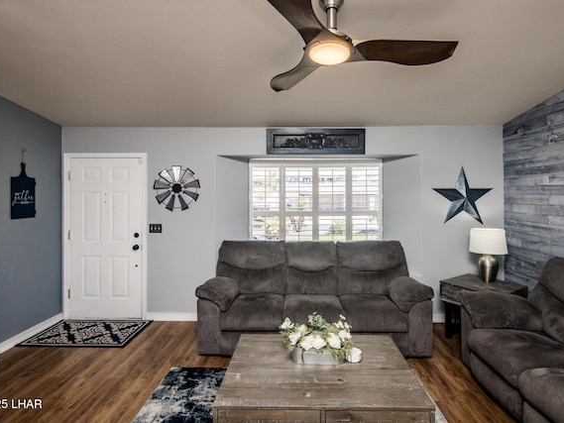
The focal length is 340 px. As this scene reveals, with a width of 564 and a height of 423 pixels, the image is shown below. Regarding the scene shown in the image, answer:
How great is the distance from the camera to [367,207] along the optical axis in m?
4.62

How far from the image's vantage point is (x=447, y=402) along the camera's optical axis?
2.40m

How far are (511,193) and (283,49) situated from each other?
3.06m

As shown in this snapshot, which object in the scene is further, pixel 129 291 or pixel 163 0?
pixel 129 291

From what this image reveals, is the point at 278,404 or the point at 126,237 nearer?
the point at 278,404

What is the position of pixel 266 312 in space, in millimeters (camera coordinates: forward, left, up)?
(3089, 144, -921)

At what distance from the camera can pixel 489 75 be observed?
9.25 feet

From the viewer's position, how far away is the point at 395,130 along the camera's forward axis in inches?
159

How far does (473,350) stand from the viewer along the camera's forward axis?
8.60 ft

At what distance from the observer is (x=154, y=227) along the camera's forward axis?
415 centimetres

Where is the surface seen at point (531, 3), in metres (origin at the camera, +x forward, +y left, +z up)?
(1.92, -1.44, 1.20)

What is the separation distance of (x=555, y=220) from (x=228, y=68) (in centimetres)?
325

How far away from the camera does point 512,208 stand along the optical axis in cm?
376

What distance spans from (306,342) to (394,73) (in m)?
2.25

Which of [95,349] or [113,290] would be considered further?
[113,290]

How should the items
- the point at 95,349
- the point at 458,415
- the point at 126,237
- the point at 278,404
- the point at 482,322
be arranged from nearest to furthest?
1. the point at 278,404
2. the point at 458,415
3. the point at 482,322
4. the point at 95,349
5. the point at 126,237

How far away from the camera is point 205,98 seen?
3.35m

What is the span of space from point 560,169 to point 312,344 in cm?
280

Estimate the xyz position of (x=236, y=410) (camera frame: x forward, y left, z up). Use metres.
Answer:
(1.73, 0.23, -1.01)

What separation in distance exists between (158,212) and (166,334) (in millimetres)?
1418

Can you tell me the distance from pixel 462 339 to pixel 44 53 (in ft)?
13.3

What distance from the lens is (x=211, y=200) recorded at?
4.15 metres

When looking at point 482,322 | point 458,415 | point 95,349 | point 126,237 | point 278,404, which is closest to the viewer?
point 278,404
